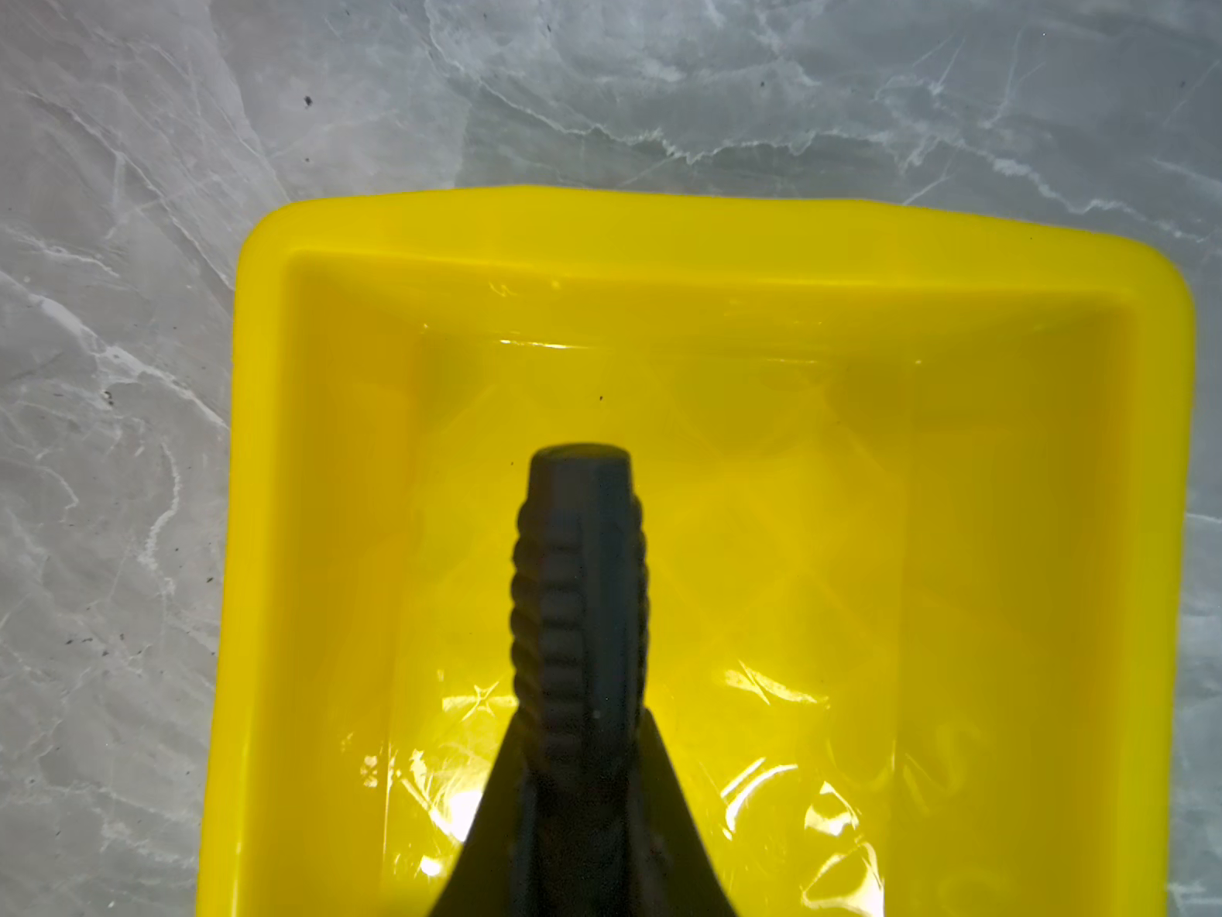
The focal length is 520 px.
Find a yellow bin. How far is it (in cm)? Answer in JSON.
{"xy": [891, 392], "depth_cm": 15.9}
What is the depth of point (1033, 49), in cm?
16.5
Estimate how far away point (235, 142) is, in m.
0.185
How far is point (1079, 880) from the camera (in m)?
0.094
